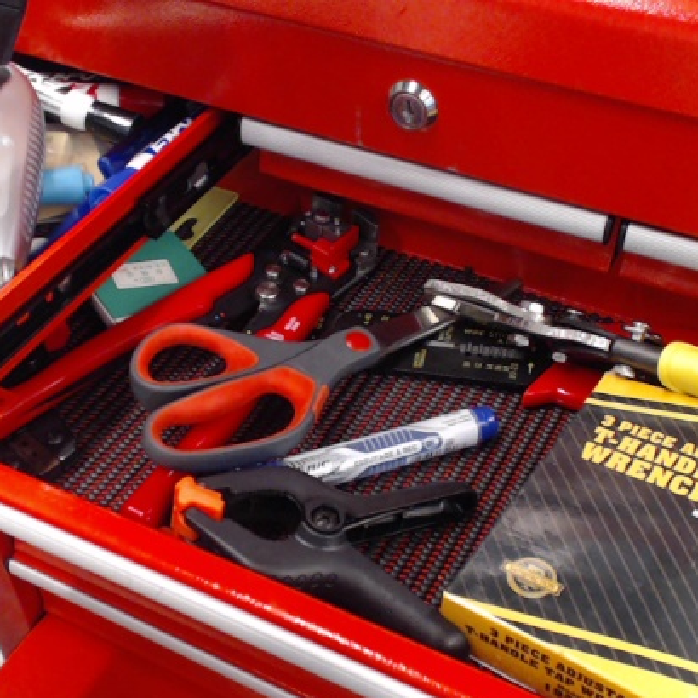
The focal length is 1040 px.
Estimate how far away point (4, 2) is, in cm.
35.4
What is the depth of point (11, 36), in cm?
36.8
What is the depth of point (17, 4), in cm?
35.6
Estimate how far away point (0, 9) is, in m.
0.357
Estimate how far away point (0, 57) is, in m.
0.376
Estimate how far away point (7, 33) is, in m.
0.366
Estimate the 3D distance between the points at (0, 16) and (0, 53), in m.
0.018
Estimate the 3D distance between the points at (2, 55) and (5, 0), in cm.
2.6
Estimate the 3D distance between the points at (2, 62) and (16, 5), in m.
0.028
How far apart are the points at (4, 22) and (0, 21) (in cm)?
0.1
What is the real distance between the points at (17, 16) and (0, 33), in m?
0.010
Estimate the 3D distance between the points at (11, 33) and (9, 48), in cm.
0.9
